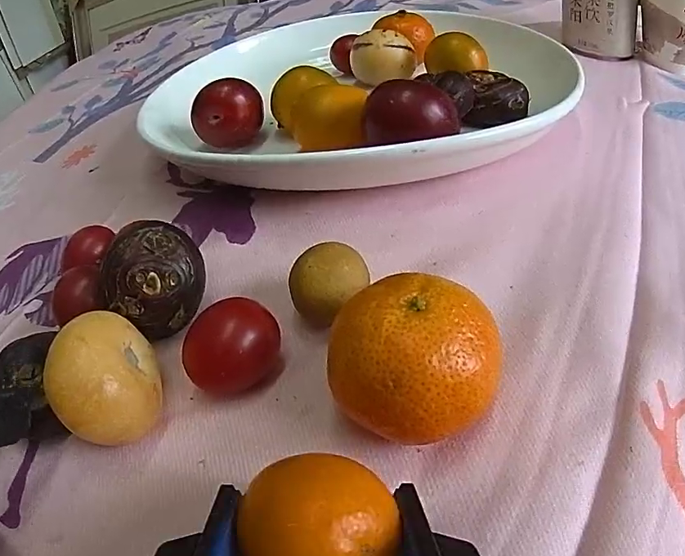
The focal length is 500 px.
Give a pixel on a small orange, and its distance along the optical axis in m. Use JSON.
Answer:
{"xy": [318, 531], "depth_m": 0.090}

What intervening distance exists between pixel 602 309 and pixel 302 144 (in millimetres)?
152

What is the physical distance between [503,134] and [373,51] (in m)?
0.13

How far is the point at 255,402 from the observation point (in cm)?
15.4

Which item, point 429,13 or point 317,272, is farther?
point 429,13

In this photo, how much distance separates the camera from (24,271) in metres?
0.24

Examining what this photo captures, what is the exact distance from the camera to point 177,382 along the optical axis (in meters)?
0.17

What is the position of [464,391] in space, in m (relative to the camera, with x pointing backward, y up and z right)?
(-0.115, -0.026, 0.029)

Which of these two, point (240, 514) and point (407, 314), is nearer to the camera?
point (240, 514)

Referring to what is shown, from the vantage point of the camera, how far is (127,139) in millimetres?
334

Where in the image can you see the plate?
(553,95)

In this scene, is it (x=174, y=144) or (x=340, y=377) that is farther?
(x=174, y=144)

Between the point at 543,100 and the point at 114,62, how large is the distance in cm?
53.0

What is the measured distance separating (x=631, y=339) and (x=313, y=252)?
0.11 m

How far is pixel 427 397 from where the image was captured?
11.3 cm

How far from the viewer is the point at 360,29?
0.37 meters

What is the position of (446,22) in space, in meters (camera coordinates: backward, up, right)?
(-0.345, 0.199, 0.079)

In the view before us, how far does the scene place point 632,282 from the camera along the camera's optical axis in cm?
16.7

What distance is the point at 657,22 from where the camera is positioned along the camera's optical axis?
0.30 m

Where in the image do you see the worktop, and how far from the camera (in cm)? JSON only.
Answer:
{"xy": [643, 242], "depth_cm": 18.2}
